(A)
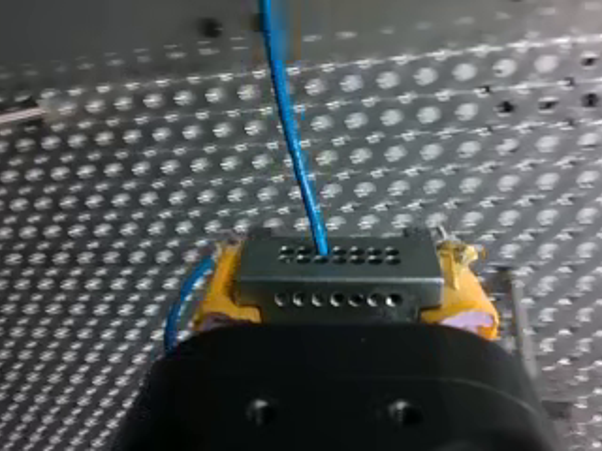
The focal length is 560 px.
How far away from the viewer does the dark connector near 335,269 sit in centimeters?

11.7 cm.

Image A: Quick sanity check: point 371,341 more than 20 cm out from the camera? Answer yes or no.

No.

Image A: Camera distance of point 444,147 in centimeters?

30.6 cm.

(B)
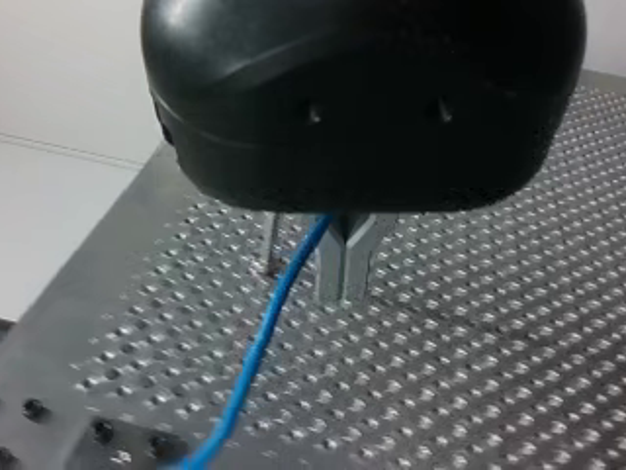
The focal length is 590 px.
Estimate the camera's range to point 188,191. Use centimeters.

48.8 cm.

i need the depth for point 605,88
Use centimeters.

76.4 cm.

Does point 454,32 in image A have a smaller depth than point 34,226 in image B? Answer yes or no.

Yes.

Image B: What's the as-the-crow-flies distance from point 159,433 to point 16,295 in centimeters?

108.4 cm.

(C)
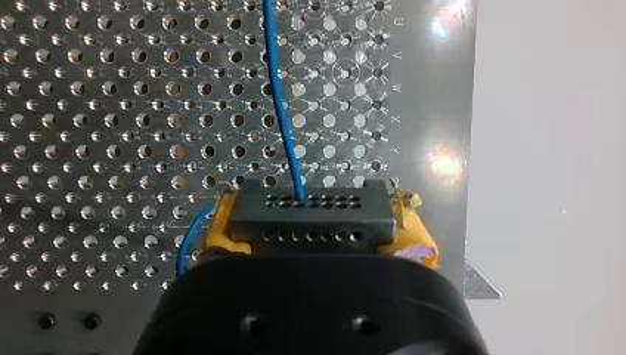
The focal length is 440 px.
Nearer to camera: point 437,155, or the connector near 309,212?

The connector near 309,212.

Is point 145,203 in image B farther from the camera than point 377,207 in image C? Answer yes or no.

Yes.

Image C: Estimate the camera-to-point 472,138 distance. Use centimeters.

30.9 cm.

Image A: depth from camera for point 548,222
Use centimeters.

30.4 cm.

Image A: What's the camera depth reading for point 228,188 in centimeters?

35.2 cm.

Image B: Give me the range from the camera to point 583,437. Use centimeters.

36.0 cm.

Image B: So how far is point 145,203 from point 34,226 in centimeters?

108.2 cm.

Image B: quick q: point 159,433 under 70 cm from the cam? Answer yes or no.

Yes.

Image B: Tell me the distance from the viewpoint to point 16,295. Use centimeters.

124.8 cm.

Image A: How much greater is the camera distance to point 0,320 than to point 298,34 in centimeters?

13.8 cm.

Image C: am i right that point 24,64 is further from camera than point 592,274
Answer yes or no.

No.

